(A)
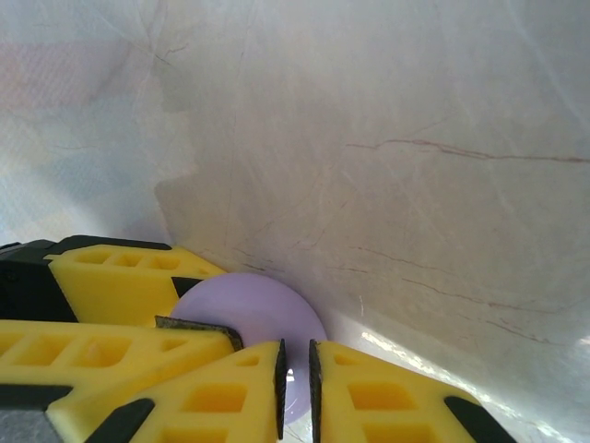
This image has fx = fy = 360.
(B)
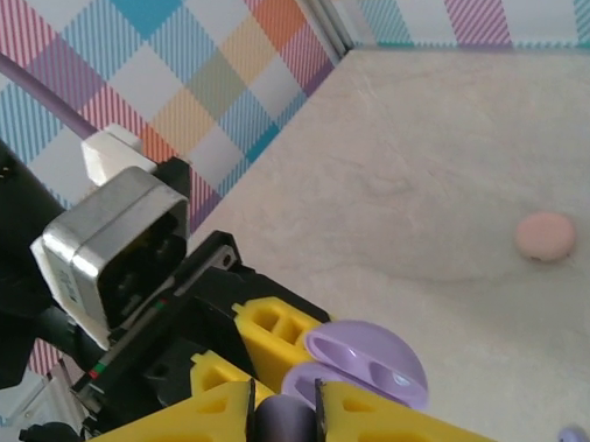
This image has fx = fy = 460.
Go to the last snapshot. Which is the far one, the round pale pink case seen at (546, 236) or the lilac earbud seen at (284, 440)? The round pale pink case
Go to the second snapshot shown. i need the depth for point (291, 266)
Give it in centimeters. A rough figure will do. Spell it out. Sixty centimetres
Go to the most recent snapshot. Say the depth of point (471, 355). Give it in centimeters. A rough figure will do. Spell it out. Forty-two centimetres
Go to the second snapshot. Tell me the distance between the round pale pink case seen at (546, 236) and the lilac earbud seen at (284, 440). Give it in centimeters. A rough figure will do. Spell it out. Forty-two centimetres
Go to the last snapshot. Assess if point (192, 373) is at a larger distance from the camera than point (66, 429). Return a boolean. False
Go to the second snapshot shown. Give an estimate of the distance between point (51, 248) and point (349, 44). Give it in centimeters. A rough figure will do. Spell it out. Eighty-seven centimetres
